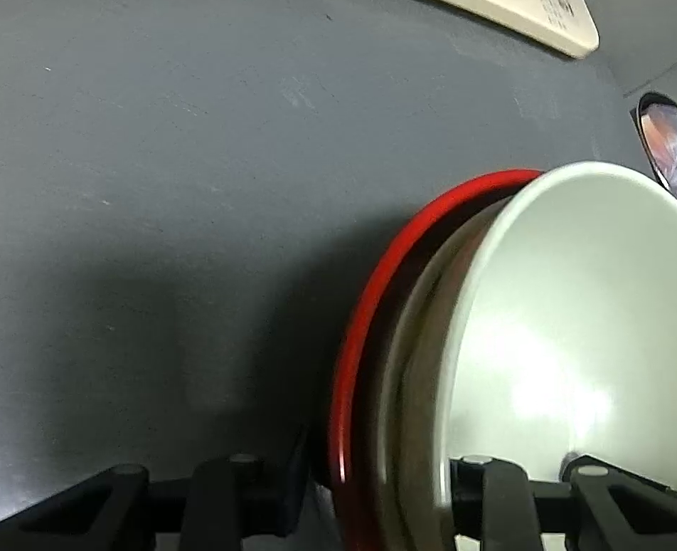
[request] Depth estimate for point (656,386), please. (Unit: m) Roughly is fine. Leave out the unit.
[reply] 0.20
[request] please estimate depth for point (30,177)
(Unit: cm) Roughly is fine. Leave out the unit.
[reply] 18
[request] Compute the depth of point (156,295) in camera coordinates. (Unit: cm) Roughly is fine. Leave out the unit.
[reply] 19
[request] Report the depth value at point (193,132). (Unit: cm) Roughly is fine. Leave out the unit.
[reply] 22
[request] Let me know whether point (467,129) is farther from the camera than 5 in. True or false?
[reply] True
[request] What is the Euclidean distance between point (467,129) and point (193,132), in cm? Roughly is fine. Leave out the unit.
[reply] 15
